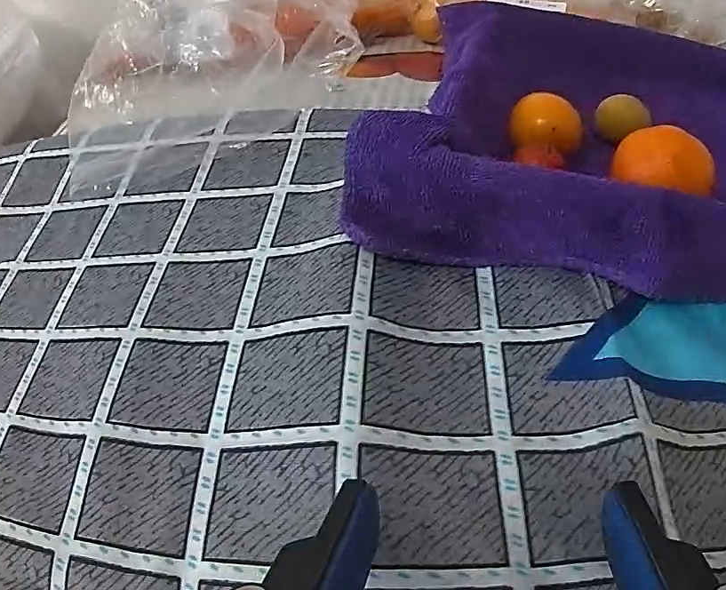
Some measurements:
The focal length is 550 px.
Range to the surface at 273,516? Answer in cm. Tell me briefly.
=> Its depth is about 13.3 cm.
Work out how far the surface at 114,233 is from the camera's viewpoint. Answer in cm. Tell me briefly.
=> 22.8 cm from the camera.
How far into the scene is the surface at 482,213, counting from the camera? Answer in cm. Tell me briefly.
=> Around 17.9 cm.
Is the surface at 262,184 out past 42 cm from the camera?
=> No.
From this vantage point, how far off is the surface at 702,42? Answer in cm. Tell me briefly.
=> Roughly 29.8 cm from the viewpoint.
